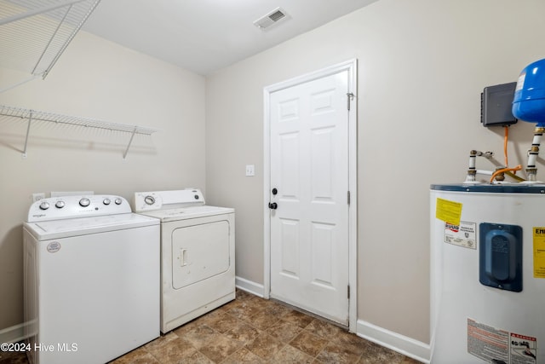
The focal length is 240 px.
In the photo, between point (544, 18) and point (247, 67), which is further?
point (247, 67)

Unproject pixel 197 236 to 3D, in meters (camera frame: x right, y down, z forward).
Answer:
(-0.64, 0.47, 2.03)

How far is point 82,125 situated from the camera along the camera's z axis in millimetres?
2059

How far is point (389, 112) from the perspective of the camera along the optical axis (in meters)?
1.67

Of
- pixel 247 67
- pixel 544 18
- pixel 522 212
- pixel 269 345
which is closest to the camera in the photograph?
pixel 522 212

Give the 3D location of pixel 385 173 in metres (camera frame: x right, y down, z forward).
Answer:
(0.81, -0.06, 1.69)

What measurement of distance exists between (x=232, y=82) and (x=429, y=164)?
2148 mm

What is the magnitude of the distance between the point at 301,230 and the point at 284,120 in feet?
3.43

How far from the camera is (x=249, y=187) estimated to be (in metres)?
2.53

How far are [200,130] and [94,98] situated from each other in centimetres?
110

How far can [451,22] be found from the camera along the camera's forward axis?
1436 mm

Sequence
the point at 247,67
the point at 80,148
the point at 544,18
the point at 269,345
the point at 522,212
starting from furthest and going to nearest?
the point at 247,67
the point at 80,148
the point at 269,345
the point at 544,18
the point at 522,212

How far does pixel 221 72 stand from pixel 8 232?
94.2 inches

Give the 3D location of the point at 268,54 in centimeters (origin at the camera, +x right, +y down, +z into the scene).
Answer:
(-4, -128, 237)

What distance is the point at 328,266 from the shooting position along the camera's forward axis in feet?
6.46

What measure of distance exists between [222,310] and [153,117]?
6.82 ft

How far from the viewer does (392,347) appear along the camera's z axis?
1.64m

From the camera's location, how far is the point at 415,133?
157 cm

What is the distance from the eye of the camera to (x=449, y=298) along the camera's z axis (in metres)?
1.03

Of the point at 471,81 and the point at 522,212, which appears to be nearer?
the point at 522,212

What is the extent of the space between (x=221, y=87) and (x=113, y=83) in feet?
3.56

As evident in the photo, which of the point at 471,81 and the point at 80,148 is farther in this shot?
the point at 80,148

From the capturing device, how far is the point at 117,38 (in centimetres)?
216
